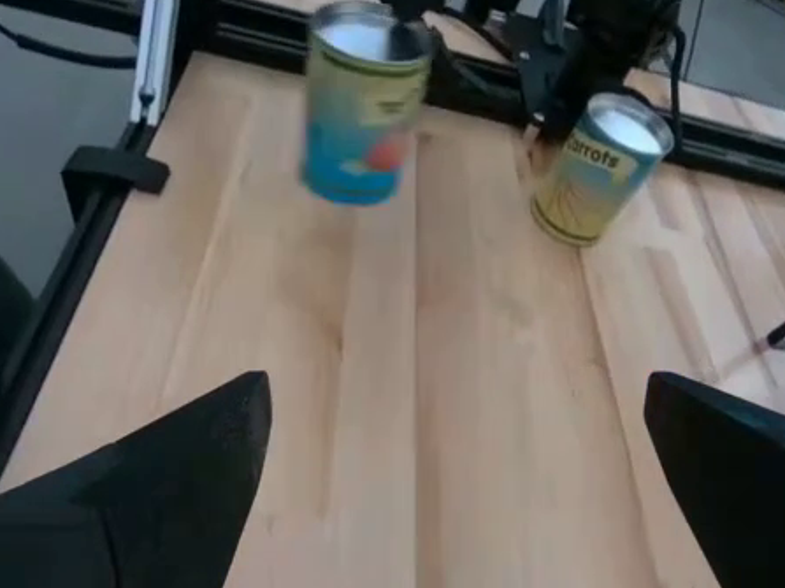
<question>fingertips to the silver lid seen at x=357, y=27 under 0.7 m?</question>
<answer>Yes.</answer>
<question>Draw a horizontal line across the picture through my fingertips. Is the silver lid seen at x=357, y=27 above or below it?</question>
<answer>Above.</answer>
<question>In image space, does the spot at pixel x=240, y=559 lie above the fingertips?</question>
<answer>No.</answer>
